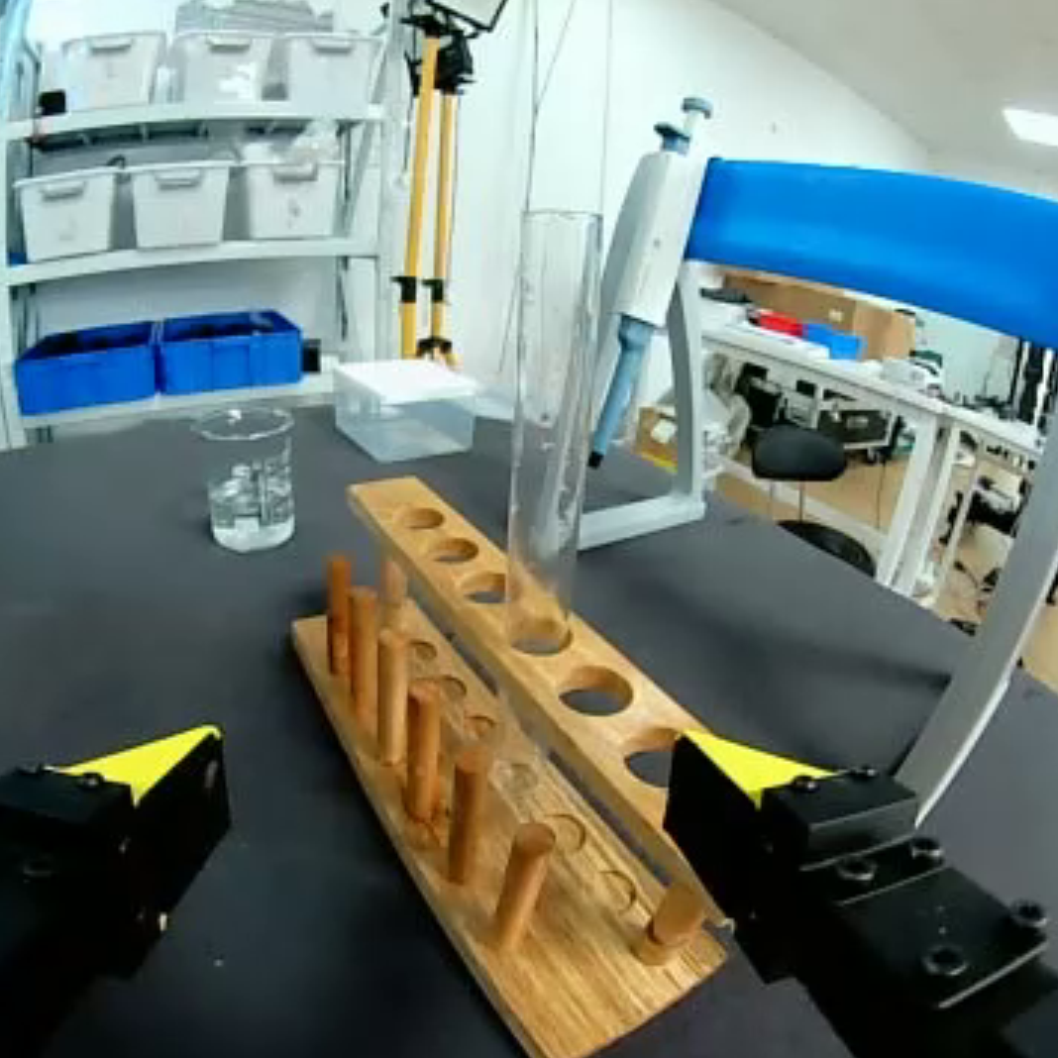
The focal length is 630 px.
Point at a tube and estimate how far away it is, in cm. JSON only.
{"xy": [563, 239], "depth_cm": 14.0}
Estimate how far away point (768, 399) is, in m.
2.95
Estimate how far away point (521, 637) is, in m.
0.19
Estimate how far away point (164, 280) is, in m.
1.96
